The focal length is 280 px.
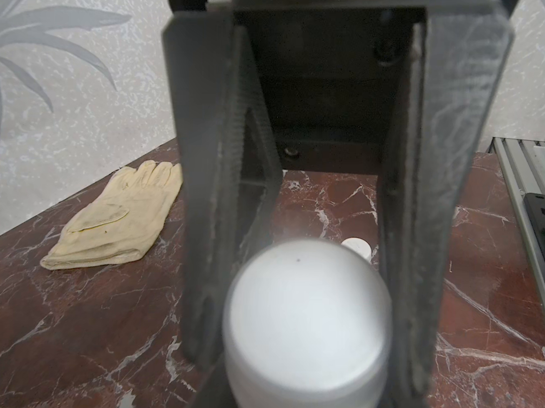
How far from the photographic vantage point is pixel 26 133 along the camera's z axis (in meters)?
0.515

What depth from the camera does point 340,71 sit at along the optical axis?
8.1 cm

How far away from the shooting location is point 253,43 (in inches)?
3.17

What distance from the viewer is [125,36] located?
622 millimetres

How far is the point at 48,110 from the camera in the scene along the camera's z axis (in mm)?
536

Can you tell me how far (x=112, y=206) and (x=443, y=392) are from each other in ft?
1.631

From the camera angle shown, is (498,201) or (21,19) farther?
(21,19)

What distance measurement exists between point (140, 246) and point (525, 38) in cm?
71.3

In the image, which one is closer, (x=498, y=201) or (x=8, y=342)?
(x=8, y=342)

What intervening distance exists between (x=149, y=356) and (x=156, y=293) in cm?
7.2

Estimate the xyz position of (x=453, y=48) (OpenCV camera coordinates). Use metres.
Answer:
(0.041, -0.033, 0.057)

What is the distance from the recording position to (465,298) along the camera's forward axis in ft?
0.920

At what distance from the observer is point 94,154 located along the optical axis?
61.1 centimetres

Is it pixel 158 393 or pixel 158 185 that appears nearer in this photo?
pixel 158 393

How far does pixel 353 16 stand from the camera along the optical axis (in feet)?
0.221

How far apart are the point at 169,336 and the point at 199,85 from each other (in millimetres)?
289

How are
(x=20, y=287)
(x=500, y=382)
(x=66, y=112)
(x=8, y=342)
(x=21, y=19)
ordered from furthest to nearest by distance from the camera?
(x=66, y=112) → (x=21, y=19) → (x=20, y=287) → (x=8, y=342) → (x=500, y=382)

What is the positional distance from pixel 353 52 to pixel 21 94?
2.010 feet

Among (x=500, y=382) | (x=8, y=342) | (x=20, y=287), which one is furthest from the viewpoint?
(x=20, y=287)

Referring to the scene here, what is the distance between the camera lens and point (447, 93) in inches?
2.23

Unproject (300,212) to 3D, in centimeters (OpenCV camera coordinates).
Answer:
(4.6, 1.2, 43.2)

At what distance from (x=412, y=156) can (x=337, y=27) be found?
38 mm

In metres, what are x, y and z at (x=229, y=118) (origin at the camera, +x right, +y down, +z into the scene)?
(-0.010, -0.020, 0.071)
